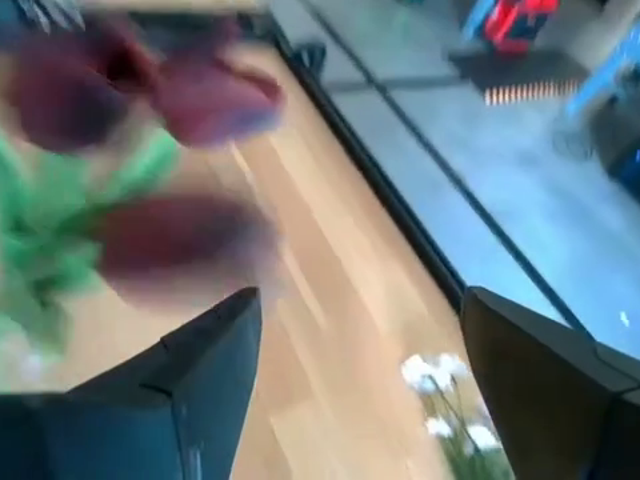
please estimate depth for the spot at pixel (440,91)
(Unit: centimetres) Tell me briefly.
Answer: Looks like 251 centimeters.
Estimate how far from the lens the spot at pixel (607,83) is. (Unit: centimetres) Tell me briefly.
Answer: 268 centimeters, roughly.
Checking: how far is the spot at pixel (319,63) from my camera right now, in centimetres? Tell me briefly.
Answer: The camera is 70 centimeters from the spot at pixel (319,63).
